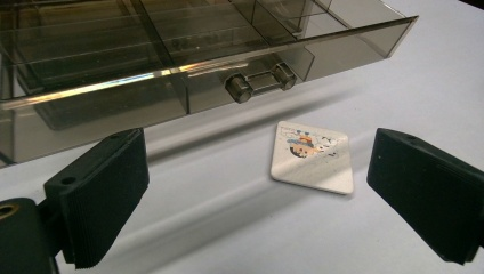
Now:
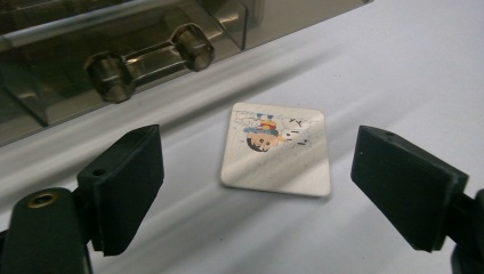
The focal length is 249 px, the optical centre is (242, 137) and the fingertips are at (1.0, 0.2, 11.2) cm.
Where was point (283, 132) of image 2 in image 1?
[317, 145]
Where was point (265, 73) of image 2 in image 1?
[301, 102]
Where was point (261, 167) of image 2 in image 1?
[301, 168]
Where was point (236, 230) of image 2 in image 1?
[283, 210]
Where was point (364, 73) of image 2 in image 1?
[379, 109]
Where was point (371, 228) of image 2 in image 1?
[385, 221]
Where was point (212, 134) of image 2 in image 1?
[263, 141]
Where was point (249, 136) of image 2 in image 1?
[291, 145]
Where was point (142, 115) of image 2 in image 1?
[205, 123]
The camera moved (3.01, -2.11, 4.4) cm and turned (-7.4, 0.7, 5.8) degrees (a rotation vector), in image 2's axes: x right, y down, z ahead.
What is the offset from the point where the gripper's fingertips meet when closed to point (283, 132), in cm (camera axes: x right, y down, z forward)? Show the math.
Same point in image 1: (317, 145)
Lens distortion: small
With the camera's turn undone = (317, 145) rotated by (7.4, -0.7, -5.8) degrees = (313, 105)
Shift in x = 313 - 283 = 30 px
Pixels from centre = 313 - 242 = 71 px
Depth = (focal length * move right - pixels from centre * move ahead) / shift = (249 * 3.01 - 71 * 4.4) / 30 = (749.49 - 312.4) / 30 = 437.09 / 30 = 14.6 cm
Right of the camera = (x - centre x) * depth / focal length = (283 - 242) * 14.6 / 249 = 2.4 cm
Down from the camera = (y - centre y) * depth / focal length = (132 - 137) * 14.6 / 249 = -0.3 cm
Offset = (right, down, depth) - fingertips = (2.4, -0.3, 14.6) - (1.0, 0.2, 11.2) = (1.4, -0.5, 3.4) cm
Between the fingers? no
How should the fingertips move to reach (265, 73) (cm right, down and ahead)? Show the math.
Same point in image 1: (301, 102)
Lens distortion: small
With the camera's turn undone = (301, 102) rotated by (7.4, -0.7, -5.8) degrees = (294, 63)
Shift in x = 294 - 265 = 29 px
Pixels from centre = 294 - 242 = 52 px
Depth = (focal length * move right - pixels from centre * move ahead) / shift = (249 * 3.01 - 52 * 4.4) / 29 = (749.49 - 228.8) / 29 = 520.69 / 29 = 18.0 cm
Right of the camera = (x - centre x) * depth / focal length = (265 - 242) * 18.0 / 249 = 1.7 cm
Down from the camera = (y - centre y) * depth / focal length = (73 - 137) * 18.0 / 249 = -4.6 cm
Offset = (right, down, depth) - fingertips = (1.7, -4.6, 18.0) - (1.0, 0.2, 11.2) = (0.7, -4.8, 6.8) cm
Between the fingers? no
